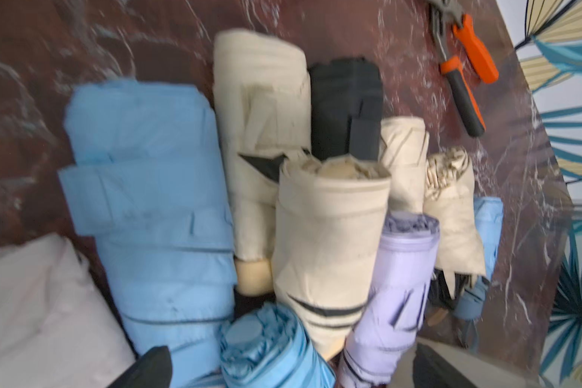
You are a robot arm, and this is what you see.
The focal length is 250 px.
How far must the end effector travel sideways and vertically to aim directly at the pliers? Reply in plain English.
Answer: Before approaching the pliers, the arm must first move 19 centimeters to the right and 16 centimeters up.
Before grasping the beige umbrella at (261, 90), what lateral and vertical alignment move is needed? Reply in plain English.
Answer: Before approaching the beige umbrella at (261, 90), the arm must first move 2 centimeters to the left and 8 centimeters up.
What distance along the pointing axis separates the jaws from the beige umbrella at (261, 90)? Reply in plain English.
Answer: The approach depth from the fingertips to the beige umbrella at (261, 90) is about 11 centimeters.
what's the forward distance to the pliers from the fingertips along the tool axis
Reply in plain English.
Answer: The forward offset of the pliers from the gripper's fingertips along the tool axis is 31 centimeters.
